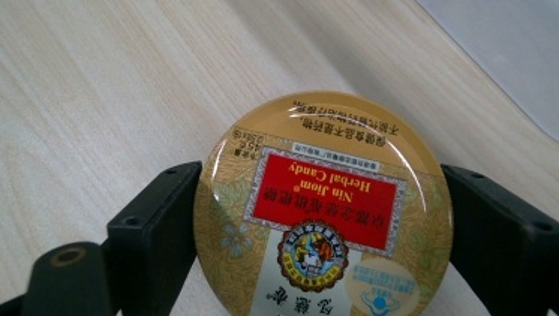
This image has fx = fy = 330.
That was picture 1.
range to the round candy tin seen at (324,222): 2.9 inches.
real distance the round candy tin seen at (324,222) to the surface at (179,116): 3.1 inches.
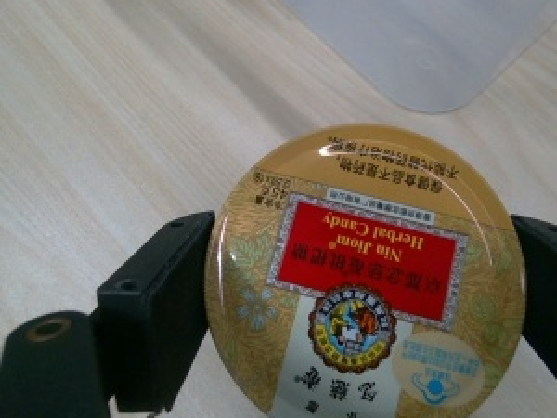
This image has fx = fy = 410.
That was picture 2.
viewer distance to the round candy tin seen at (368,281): 2.9 inches.
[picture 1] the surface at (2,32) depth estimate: 5.4 inches.
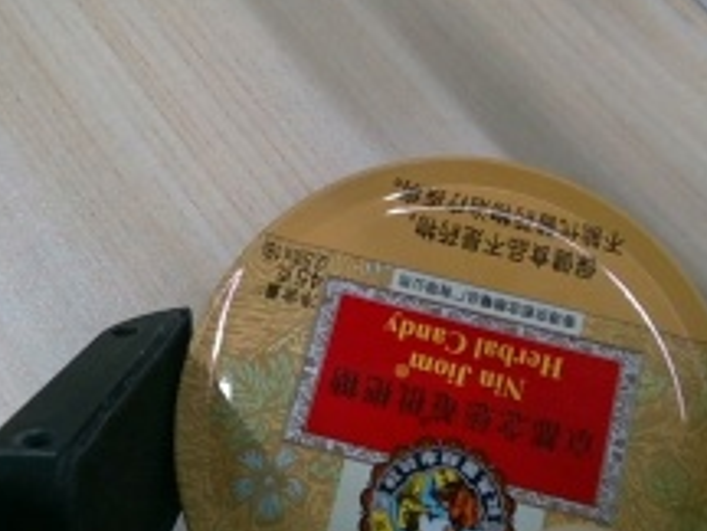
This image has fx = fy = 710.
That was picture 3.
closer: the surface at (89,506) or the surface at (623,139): The surface at (89,506).
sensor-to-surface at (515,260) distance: 3.6 inches.
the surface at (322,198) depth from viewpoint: 3.7 inches.
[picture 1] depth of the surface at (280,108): 3.1 inches.
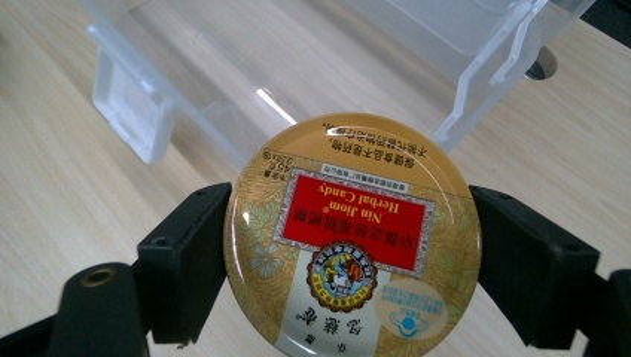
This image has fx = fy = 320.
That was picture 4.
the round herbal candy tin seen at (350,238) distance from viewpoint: 2.9 inches.
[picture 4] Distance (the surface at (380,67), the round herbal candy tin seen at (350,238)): 10.3 inches.
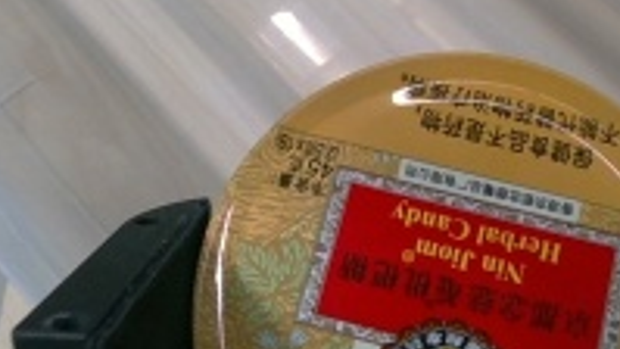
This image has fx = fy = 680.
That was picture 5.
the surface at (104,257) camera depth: 3.1 inches.
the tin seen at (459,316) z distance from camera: 2.9 inches.
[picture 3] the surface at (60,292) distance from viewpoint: 4.6 inches.
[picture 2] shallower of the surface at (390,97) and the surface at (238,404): The surface at (238,404).
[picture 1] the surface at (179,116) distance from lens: 5.0 inches.
